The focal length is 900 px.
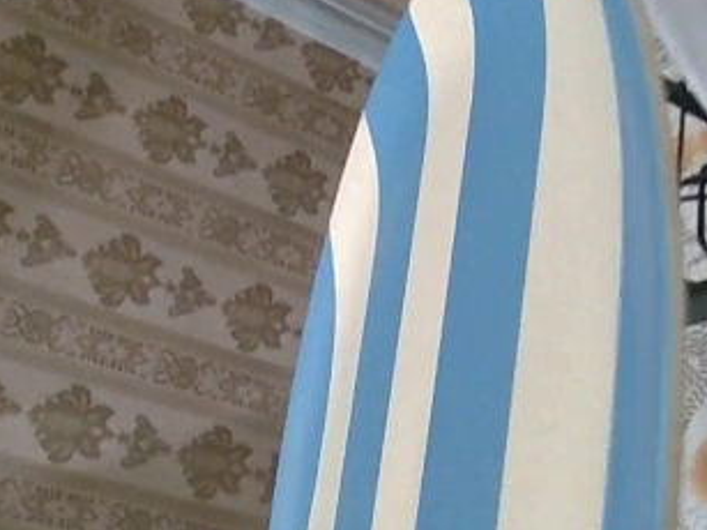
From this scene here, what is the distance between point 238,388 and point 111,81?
306 mm

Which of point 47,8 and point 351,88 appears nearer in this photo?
point 47,8

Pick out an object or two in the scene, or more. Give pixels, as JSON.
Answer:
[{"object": "plate", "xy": [500, 418]}]

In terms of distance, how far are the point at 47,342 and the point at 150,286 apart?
0.336ft

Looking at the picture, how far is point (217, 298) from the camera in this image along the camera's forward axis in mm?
854

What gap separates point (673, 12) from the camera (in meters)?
0.17

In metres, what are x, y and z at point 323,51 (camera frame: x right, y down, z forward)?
(-0.030, -0.221, 0.941)

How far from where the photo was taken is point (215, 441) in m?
0.83

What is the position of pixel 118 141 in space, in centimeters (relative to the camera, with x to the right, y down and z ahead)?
(-21.4, -11.2, 83.1)

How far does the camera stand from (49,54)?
0.81 metres

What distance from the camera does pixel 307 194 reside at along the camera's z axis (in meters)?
0.91

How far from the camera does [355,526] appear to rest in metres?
0.18

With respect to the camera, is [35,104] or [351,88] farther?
[351,88]

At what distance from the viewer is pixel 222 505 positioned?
82.8 centimetres

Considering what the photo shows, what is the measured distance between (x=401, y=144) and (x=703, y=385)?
0.43 m

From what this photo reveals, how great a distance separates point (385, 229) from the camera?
0.668ft

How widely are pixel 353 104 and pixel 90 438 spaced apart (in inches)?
16.70
